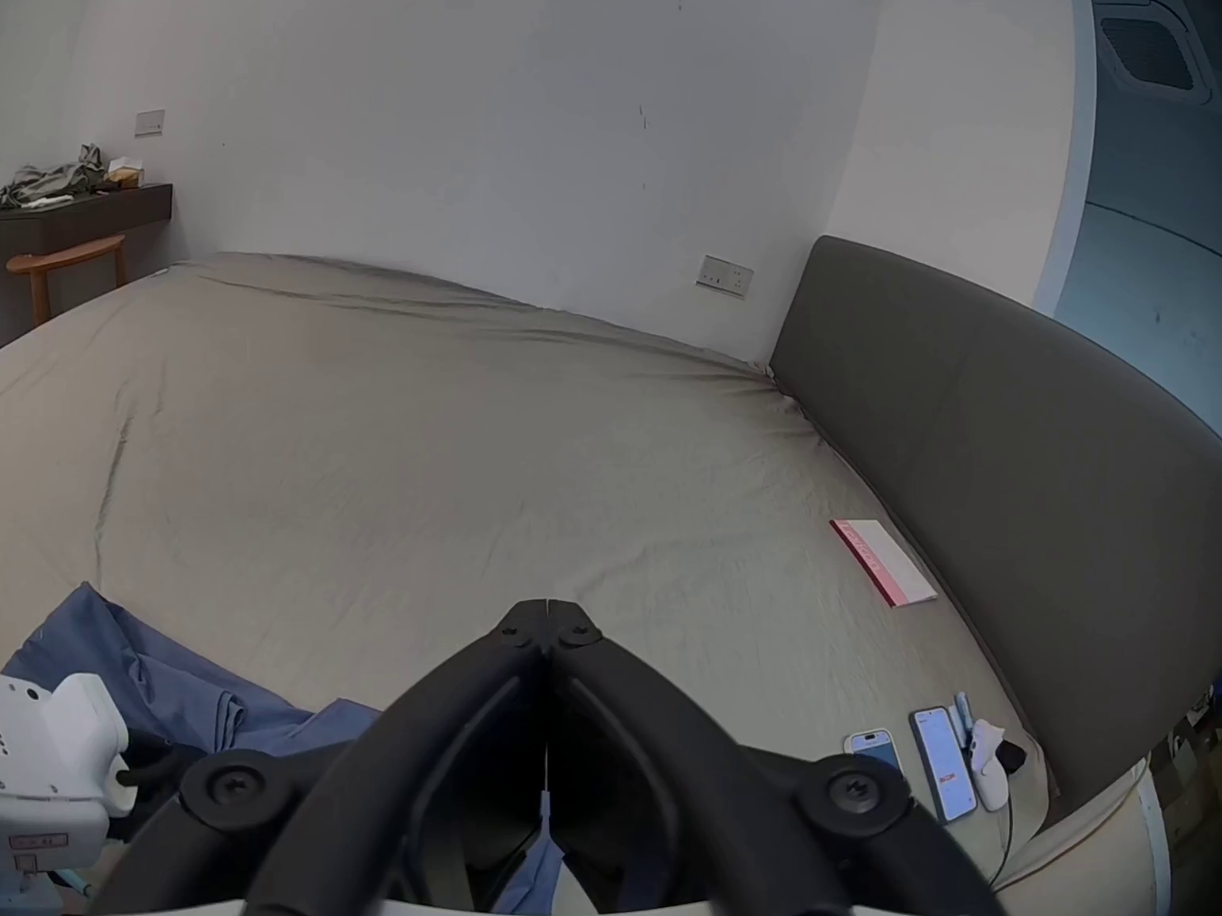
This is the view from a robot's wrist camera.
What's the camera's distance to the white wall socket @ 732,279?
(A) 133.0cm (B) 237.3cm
(A) 133.0cm
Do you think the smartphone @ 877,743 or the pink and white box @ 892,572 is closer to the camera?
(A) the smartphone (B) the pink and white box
(A) the smartphone
